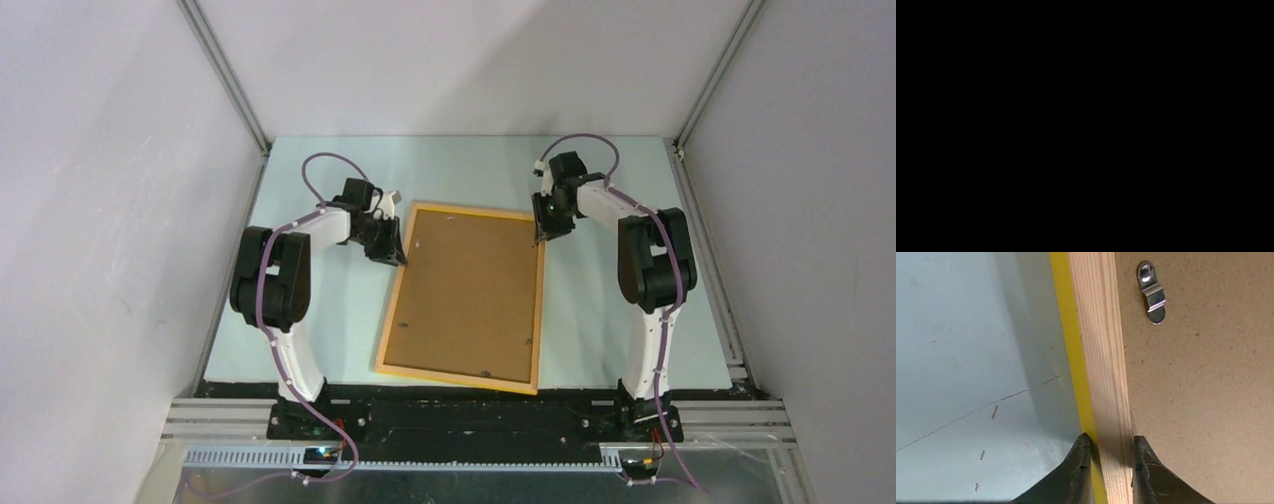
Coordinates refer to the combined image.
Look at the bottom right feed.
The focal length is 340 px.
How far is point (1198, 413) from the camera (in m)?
0.17
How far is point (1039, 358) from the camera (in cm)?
12.7
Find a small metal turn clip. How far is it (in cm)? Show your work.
Position in the image: (1151, 292)
Opposite edges: (1143, 261), (1160, 322)
Size in pixels = √((1160 − 1143)² + (322 − 261)²) = 63 px
Actual size ≈ 2.4 cm
Distance from the camera = focal length × actual size ÷ size in pixels = 340 × 2.4 ÷ 63 = 13.0 cm
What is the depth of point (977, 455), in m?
0.13
